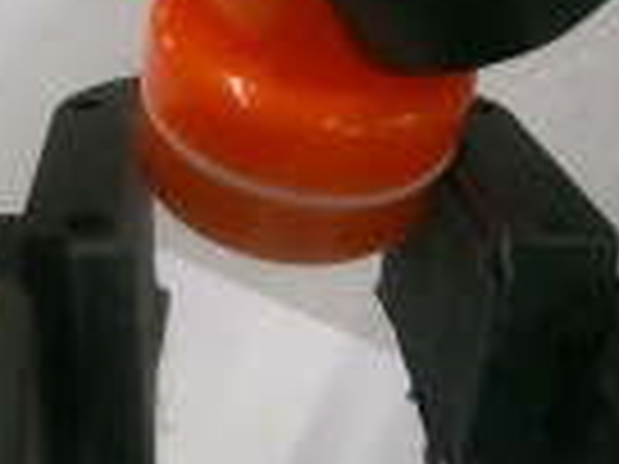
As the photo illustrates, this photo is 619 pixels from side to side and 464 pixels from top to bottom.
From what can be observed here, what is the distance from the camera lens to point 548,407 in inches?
3.51

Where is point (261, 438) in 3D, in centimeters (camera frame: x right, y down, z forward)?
(-0.8, 3.4, 16.2)

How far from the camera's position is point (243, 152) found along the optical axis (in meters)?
0.072

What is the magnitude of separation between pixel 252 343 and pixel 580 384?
0.297ft

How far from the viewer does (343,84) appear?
0.232ft

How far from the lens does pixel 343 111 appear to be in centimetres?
7.1

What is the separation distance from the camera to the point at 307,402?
165mm

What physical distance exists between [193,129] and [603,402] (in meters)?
0.041

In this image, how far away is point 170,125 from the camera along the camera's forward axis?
0.075 m

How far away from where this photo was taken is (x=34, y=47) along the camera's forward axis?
20.8 cm

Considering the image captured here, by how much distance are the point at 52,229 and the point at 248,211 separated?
0.015m

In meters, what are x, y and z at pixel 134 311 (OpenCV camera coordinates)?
(-0.014, 0.006, 0.075)

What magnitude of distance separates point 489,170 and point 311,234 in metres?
0.021

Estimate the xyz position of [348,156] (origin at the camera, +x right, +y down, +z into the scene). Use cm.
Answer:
(0.3, -0.5, 7.2)

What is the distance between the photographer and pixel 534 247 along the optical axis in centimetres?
8.2

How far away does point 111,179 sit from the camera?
0.082 metres
